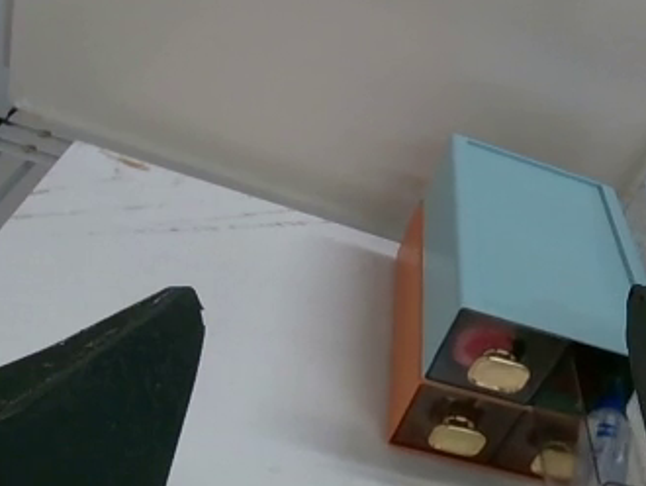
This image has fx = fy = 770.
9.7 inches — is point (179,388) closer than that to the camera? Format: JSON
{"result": true}
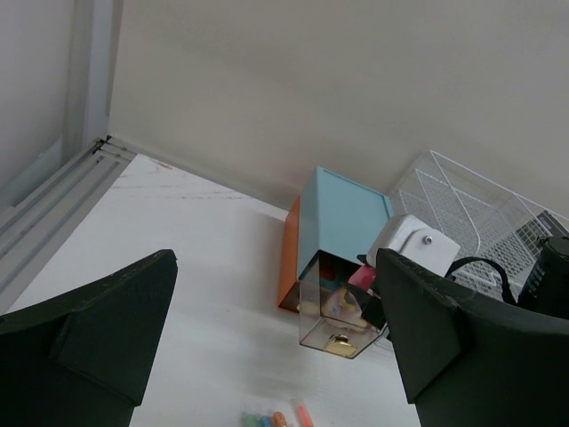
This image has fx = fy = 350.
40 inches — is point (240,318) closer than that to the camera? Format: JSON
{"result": true}
